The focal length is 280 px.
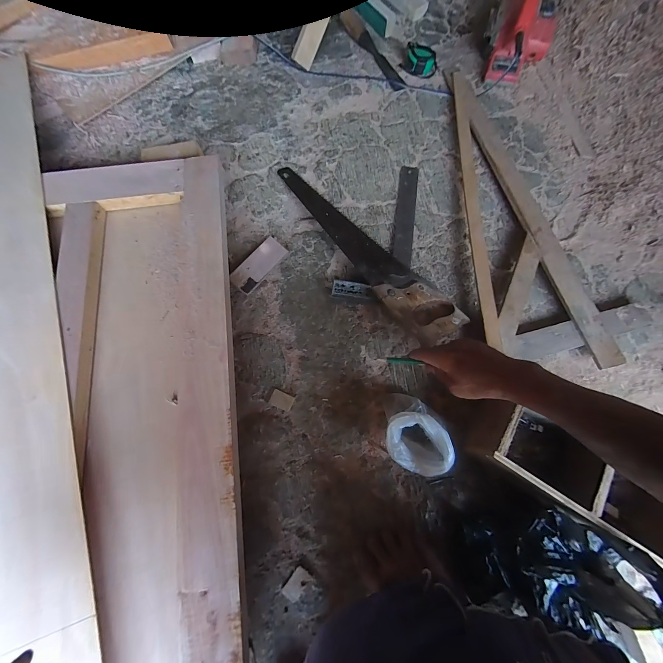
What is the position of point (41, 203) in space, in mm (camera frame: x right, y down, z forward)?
(-535, -236, 525)

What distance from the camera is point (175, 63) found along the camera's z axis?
0.699 metres

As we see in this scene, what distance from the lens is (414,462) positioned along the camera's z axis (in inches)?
17.67

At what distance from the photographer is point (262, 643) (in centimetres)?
43.6

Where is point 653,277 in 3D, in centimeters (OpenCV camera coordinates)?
(65.9, -11.1, 58.1)

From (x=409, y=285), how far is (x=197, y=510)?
51.0 centimetres

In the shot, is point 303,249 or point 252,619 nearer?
point 252,619

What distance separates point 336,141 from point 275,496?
2.555 feet

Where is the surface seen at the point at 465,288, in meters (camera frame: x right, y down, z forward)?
(0.280, -0.090, 0.594)

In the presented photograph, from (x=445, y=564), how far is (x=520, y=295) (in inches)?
19.57

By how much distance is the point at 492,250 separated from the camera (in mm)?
618

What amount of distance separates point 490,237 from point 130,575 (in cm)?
85.9

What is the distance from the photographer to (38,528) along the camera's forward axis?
38.3 centimetres

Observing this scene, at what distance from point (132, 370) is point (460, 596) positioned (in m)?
0.644

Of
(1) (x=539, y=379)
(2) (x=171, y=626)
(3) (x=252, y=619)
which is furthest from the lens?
(3) (x=252, y=619)

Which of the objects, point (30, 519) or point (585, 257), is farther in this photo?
point (585, 257)

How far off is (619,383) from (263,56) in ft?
3.647

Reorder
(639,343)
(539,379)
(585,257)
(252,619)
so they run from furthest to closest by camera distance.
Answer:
(585,257), (639,343), (252,619), (539,379)

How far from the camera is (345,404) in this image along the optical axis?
1.753 ft

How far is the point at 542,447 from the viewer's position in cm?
47.4

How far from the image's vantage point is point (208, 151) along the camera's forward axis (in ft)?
2.218

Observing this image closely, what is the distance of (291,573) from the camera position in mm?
456

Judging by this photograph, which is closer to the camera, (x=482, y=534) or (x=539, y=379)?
(x=539, y=379)
